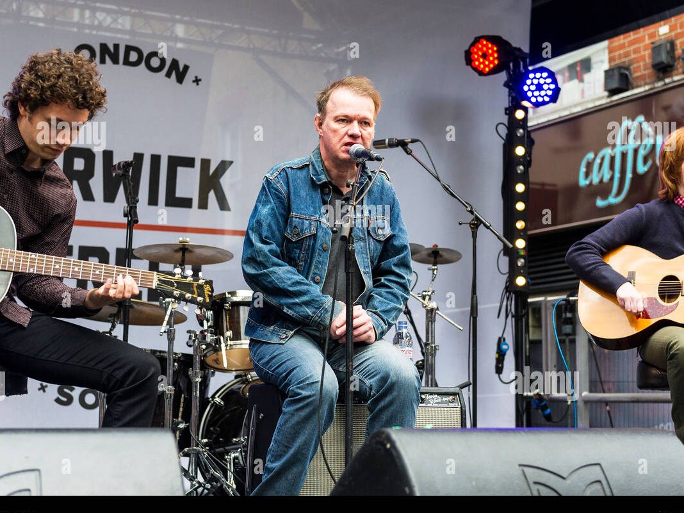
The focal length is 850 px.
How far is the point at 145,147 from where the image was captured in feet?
21.2

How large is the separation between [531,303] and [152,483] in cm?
895

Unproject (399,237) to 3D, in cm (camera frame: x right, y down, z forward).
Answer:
(25, -8, 364)

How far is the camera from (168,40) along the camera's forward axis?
6.59 m

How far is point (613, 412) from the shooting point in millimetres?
8187

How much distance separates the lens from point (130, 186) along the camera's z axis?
5118 millimetres

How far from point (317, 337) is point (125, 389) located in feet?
2.46

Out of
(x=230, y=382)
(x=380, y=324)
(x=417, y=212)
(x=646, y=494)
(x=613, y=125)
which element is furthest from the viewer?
(x=613, y=125)

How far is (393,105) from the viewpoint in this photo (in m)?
7.03

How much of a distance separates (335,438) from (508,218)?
13.8 feet

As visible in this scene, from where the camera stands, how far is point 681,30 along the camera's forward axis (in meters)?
9.37

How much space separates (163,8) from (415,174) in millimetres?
2384

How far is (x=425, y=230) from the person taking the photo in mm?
7012

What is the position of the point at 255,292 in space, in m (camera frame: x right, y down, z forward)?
(-0.35, 0.14, 3.40)

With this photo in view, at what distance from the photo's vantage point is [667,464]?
1.77 metres

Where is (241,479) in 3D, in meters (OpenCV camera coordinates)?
(-0.59, 1.31, 5.02)

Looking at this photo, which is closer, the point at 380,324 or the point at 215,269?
the point at 380,324

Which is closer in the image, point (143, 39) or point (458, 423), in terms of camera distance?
point (458, 423)

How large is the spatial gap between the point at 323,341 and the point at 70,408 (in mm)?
3435

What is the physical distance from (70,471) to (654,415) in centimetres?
715

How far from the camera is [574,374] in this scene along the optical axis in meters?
7.53

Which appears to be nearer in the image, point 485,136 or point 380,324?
point 380,324

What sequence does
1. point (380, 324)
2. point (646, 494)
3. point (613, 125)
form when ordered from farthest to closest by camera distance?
point (613, 125) → point (380, 324) → point (646, 494)
